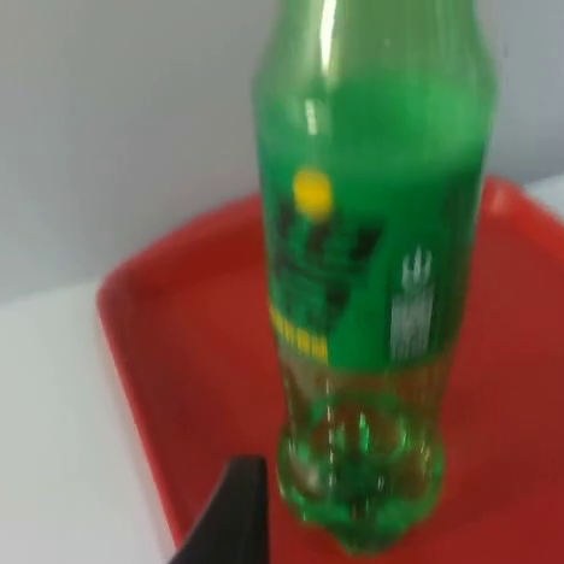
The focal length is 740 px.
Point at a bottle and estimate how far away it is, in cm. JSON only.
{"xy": [374, 90], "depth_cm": 16.9}
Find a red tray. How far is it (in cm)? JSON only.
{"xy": [536, 503], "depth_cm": 28.7}
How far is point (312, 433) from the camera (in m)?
0.255
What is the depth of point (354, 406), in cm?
23.2
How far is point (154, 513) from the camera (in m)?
0.295
